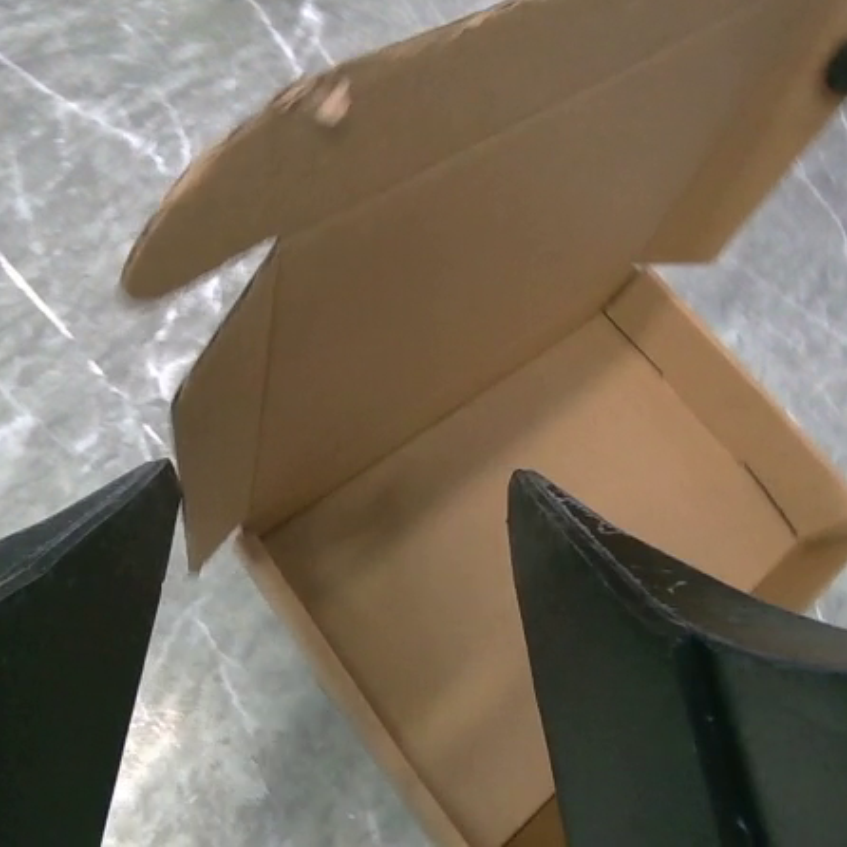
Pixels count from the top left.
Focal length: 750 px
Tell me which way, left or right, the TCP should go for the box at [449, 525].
Right.

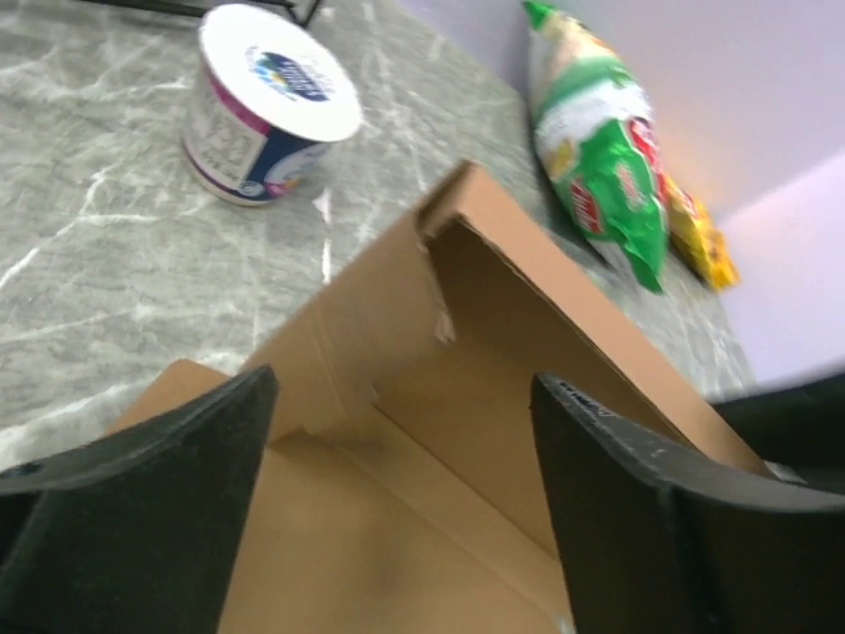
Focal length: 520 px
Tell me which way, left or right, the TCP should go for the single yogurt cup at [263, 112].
Left.

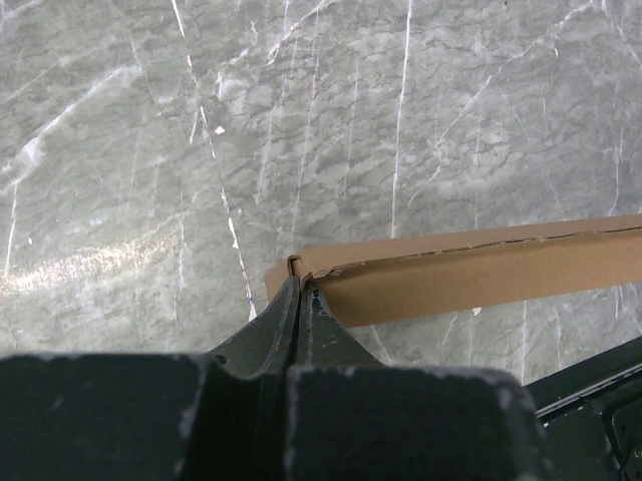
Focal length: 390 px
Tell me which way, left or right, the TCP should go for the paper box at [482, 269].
Right.

